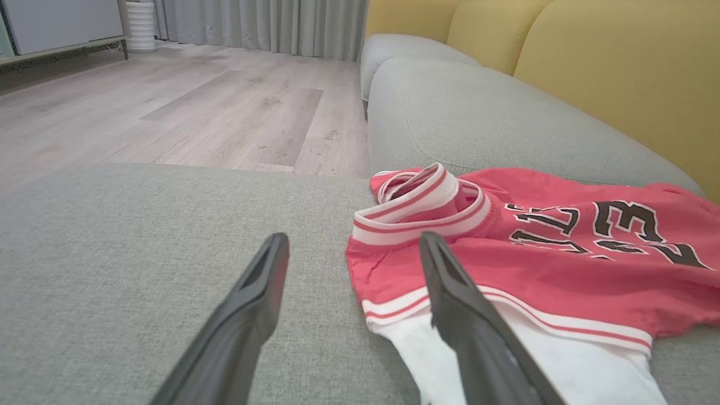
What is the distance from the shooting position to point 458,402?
0.442ft

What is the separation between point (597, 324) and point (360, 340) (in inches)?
5.22

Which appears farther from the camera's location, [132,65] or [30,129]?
[132,65]

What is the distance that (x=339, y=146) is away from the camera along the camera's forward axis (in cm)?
140.4

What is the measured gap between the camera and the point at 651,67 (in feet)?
2.598

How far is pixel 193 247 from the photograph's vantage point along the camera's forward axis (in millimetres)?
225

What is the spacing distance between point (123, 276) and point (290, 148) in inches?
46.09

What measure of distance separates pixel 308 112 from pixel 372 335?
1.686 meters

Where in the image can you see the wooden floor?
[121,107]

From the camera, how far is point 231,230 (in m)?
0.247

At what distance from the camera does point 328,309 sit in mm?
187

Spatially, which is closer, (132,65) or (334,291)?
(334,291)

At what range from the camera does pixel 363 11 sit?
3.188 meters

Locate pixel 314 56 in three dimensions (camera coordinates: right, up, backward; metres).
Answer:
(-0.453, 1.455, -3.355)

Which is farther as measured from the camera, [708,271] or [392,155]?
[392,155]

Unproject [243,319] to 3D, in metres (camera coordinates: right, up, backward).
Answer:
(-0.026, -0.026, -0.073)

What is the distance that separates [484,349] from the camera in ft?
0.219

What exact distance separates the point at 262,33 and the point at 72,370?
363.4 cm
